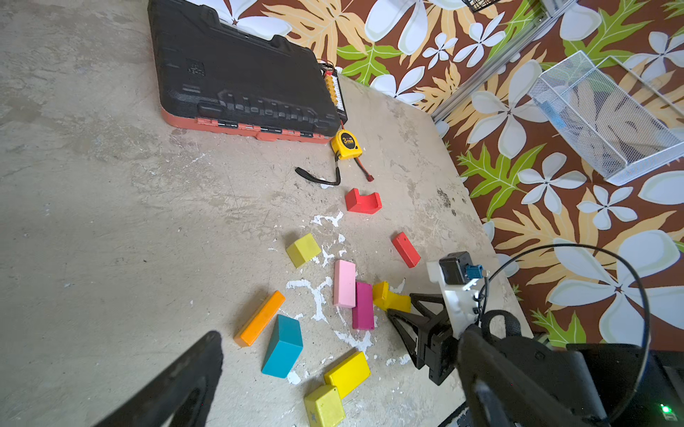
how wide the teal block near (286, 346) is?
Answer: Around 3.6 centimeters.
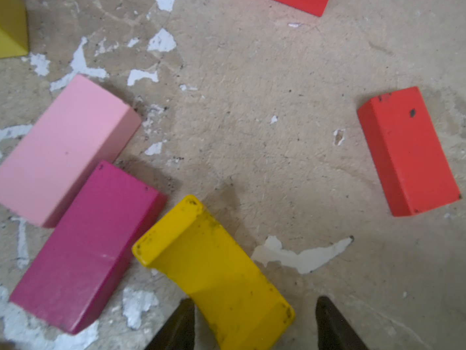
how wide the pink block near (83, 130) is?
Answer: Around 3.0 centimeters.
